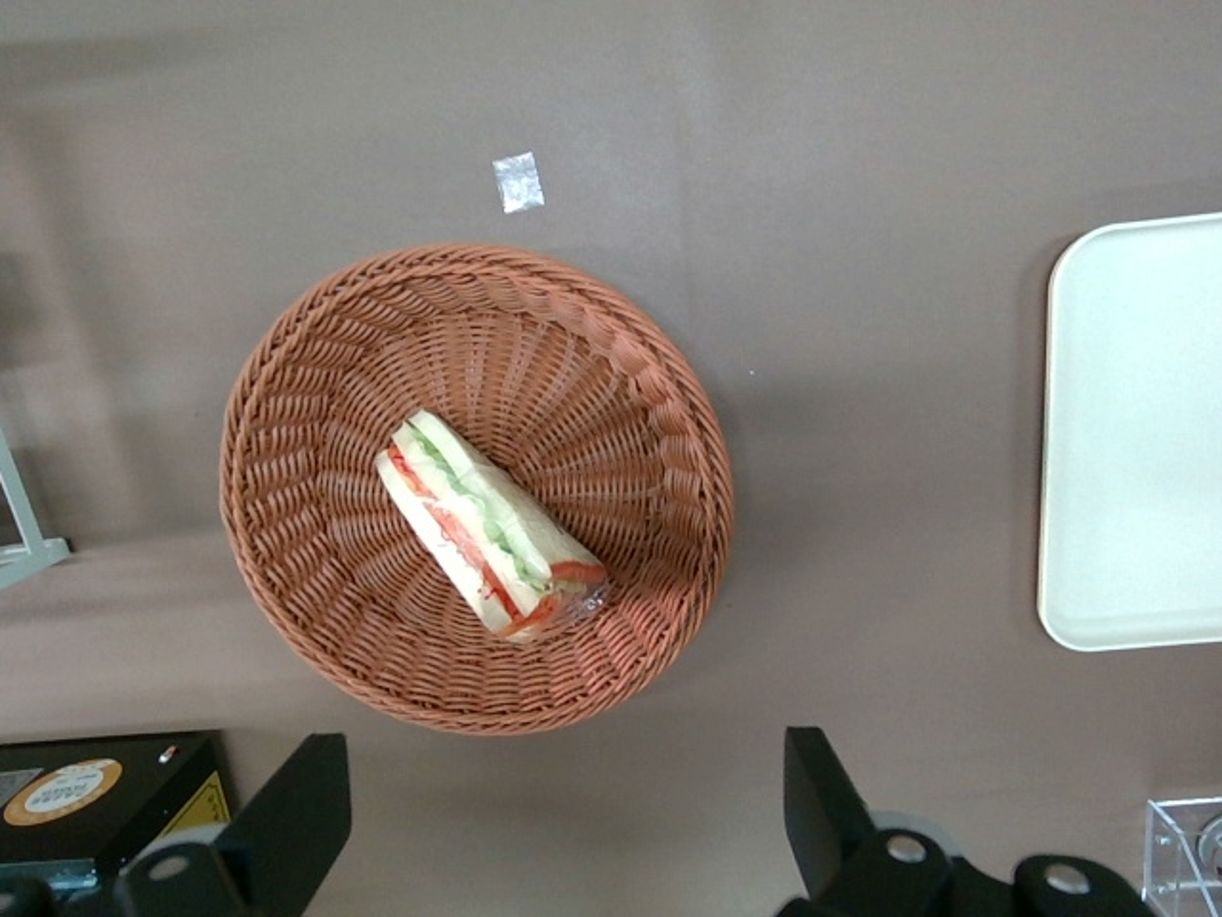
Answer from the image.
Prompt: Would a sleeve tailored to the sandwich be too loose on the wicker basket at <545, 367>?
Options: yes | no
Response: no

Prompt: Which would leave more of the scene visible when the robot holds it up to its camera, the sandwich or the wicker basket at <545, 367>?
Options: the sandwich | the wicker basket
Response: the sandwich

